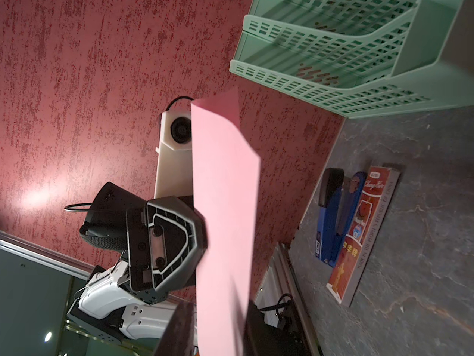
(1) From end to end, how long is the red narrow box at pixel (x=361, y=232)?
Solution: Roughly 19.3 cm
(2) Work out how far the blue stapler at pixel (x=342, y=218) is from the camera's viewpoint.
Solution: Roughly 41.4 cm
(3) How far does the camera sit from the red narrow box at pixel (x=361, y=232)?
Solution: Roughly 36.5 cm
